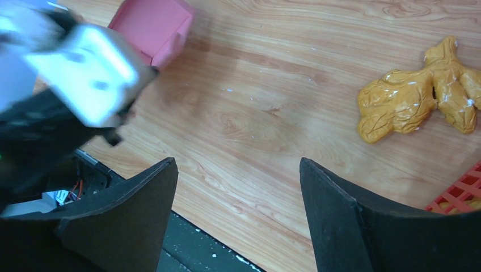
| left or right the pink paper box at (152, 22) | Left |
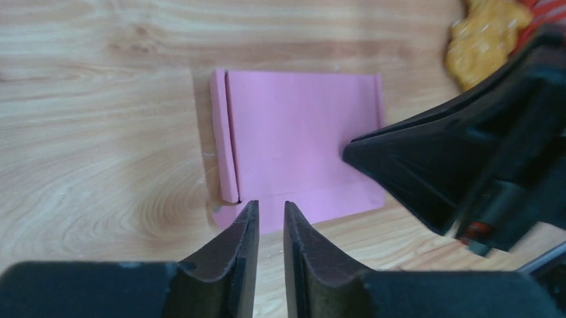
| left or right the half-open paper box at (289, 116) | Right |
